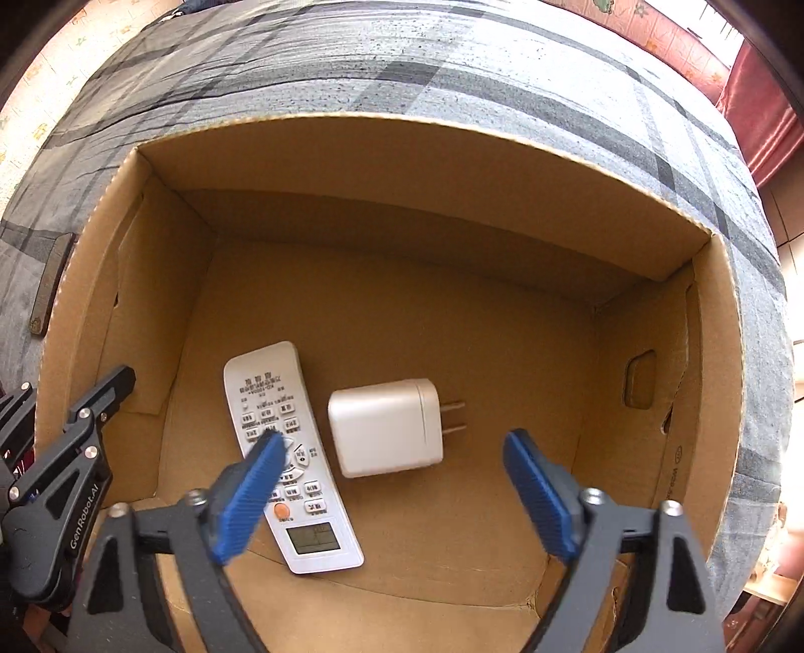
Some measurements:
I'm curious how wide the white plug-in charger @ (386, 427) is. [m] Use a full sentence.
The true width of the white plug-in charger @ (386, 427) is 0.053 meters.
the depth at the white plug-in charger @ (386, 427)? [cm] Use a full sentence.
The white plug-in charger @ (386, 427) sits 14.6 centimeters from the camera.
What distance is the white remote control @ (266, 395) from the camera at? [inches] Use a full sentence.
The white remote control @ (266, 395) sits 6.1 inches from the camera.
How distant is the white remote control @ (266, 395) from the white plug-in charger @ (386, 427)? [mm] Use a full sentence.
The straight-line distance between the white plug-in charger @ (386, 427) and the white remote control @ (266, 395) is 67 millimeters.
